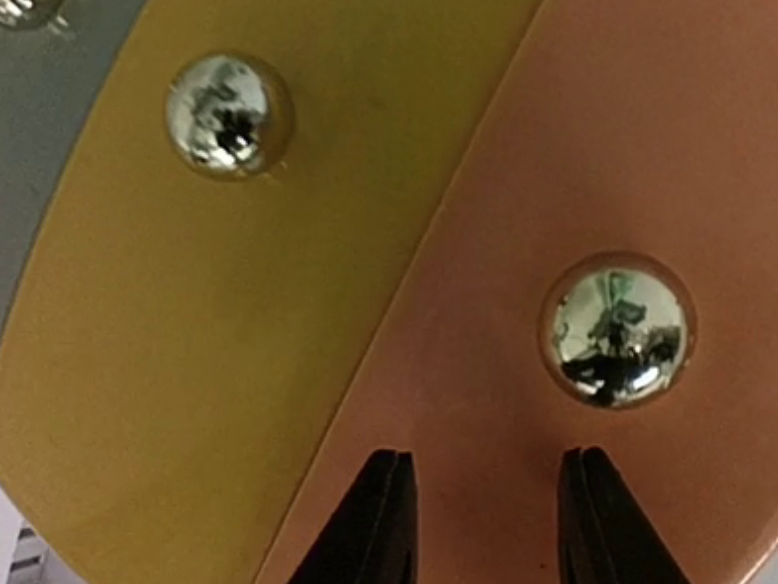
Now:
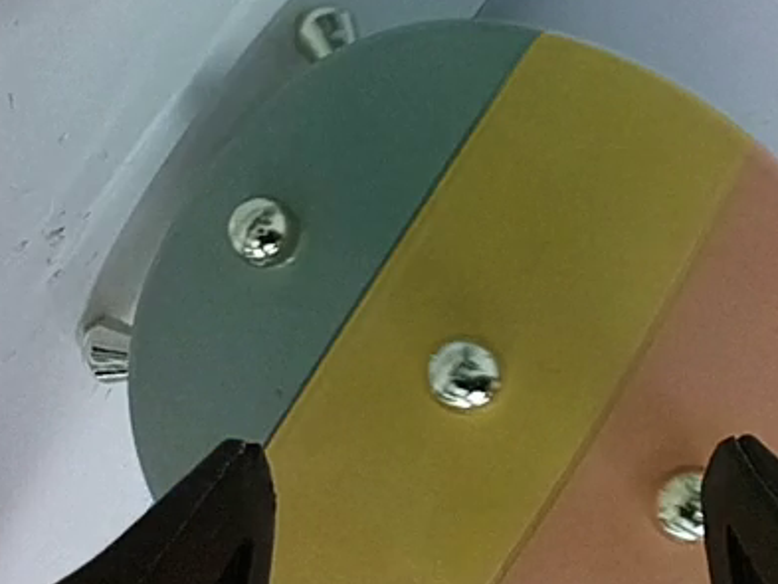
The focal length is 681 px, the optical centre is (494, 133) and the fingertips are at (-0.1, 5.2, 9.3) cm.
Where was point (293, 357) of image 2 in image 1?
[50, 140]
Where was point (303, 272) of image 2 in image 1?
[66, 23]
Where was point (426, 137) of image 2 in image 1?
out of view
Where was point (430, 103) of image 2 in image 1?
out of view
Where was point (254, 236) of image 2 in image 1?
out of view
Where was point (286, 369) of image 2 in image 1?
[42, 158]
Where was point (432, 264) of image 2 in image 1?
out of view
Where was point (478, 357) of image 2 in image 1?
[237, 79]
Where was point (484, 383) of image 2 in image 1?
[245, 122]
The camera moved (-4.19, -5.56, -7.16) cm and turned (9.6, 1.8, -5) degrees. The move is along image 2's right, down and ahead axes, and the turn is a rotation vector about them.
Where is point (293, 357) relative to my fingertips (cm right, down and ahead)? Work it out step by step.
Same point in image 1: (50, 140)
Lens distortion: too large to triangulate
Depth ≈ 19.8 cm
Right of the camera ≈ -6.2 cm
Down from the camera ≈ 7.0 cm
From the fingertips = (right, down, depth) - fingertips = (-6.2, 7.0, 19.8) - (-0.1, 5.2, 9.3) = (-6.1, 1.8, 10.5) cm
If I closed now, would that point be between the fingertips? no
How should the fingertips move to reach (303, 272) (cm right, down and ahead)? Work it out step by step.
Same point in image 1: (66, 23)
Lens distortion: too large to triangulate
Depth ≈ 20.8 cm
Right of the camera ≈ -6.1 cm
Down from the camera ≈ 4.4 cm
From the fingertips = (right, down, depth) - fingertips = (-6.1, 4.4, 20.8) - (-0.1, 5.2, 9.3) = (-6.0, -0.8, 11.5) cm
If I closed now, would that point be between the fingertips? no
